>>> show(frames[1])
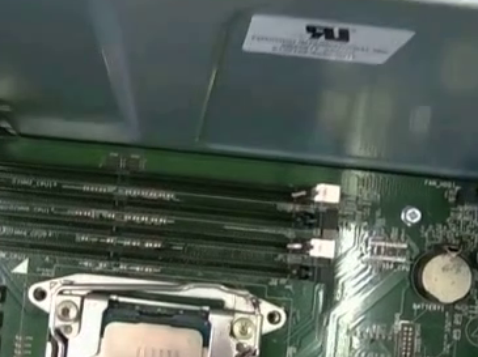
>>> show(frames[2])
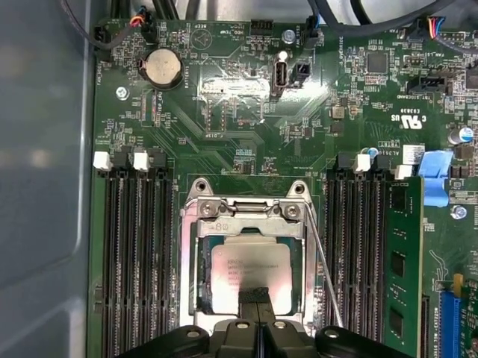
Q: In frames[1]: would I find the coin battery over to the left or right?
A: right
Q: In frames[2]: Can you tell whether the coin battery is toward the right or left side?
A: left
